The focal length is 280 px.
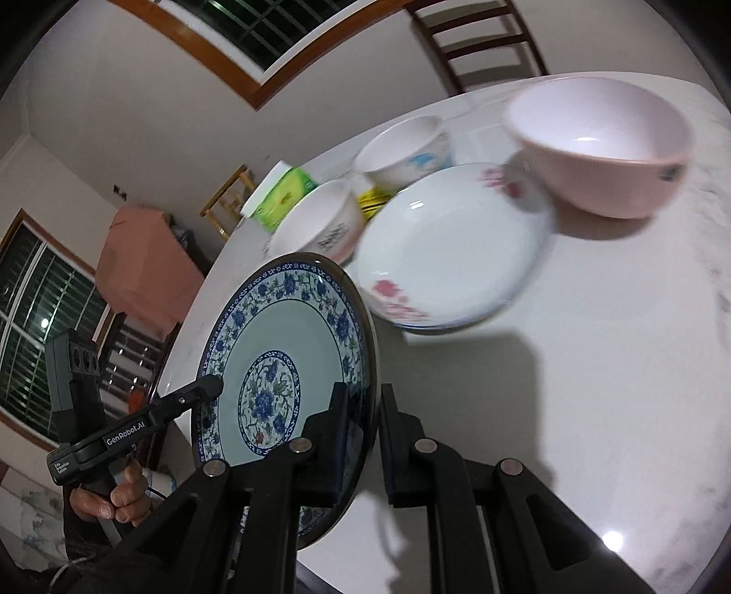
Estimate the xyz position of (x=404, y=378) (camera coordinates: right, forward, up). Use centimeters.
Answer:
(3.1, 19.4, -4.4)

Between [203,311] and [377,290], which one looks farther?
[203,311]

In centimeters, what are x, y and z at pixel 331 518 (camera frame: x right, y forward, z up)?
(-1.2, 9.5, -8.5)

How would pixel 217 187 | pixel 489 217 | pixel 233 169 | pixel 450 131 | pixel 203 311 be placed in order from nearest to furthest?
pixel 489 217 < pixel 450 131 < pixel 203 311 < pixel 233 169 < pixel 217 187

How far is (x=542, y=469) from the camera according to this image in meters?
0.109

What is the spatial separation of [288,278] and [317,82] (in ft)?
3.800

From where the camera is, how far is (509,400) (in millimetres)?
142

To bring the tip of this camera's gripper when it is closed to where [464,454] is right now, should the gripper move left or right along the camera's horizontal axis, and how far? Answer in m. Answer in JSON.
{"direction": "right", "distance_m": 0.059}

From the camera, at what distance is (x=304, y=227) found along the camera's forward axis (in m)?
0.340

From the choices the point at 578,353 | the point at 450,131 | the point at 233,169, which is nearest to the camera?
the point at 578,353

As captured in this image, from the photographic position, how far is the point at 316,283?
0.170m

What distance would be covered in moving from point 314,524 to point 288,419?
0.072m

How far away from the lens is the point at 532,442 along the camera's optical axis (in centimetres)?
12.1

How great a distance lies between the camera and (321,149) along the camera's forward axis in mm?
1178

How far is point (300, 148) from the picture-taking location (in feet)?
3.930

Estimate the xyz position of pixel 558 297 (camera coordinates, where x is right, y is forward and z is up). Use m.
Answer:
(0.128, 0.150, 0.012)

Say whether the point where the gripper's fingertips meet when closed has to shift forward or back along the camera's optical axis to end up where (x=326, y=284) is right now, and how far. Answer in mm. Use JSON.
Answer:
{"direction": "forward", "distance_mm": 34}

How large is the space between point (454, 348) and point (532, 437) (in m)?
0.080

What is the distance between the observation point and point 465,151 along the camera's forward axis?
11.20 inches

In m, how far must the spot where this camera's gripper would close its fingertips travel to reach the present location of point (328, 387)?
0.025

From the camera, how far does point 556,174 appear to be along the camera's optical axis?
4.65 inches

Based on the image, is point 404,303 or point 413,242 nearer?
point 404,303

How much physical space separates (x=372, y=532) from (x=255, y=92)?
4.873 feet

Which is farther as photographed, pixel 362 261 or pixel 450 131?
pixel 450 131

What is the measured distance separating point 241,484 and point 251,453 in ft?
0.398

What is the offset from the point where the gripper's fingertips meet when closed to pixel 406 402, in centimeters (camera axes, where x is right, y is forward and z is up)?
(3.0, 5.5, -2.2)

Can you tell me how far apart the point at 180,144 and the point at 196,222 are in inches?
32.91
